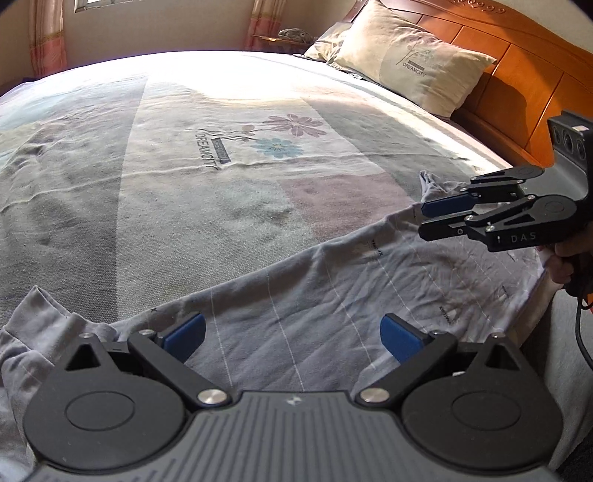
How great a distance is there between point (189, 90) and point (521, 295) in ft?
2.259

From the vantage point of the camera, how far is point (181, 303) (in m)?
0.165

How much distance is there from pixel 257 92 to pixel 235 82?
3.85 inches

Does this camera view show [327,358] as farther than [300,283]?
No

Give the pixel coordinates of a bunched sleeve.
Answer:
(40, 323)

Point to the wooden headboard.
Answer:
(519, 85)

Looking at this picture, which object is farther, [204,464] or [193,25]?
[193,25]

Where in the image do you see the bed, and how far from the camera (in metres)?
(222, 155), 0.321 metres

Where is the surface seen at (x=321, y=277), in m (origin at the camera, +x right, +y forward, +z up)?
(0.022, 0.210, -0.021)

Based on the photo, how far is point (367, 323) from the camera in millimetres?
191

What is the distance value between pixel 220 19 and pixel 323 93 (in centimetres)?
198.4

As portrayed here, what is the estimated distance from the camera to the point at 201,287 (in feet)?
0.618

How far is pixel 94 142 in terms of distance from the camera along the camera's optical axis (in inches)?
11.68

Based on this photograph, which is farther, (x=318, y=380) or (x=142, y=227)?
(x=142, y=227)

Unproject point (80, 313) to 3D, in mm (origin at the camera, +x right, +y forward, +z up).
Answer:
(-150, 148, -45)

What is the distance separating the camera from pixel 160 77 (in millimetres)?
573

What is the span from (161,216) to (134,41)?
2387 millimetres

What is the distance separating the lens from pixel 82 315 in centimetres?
14.7

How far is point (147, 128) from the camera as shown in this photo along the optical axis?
0.343 meters

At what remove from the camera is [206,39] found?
174.8cm

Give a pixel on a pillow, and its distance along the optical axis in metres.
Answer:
(415, 71), 0.788 metres
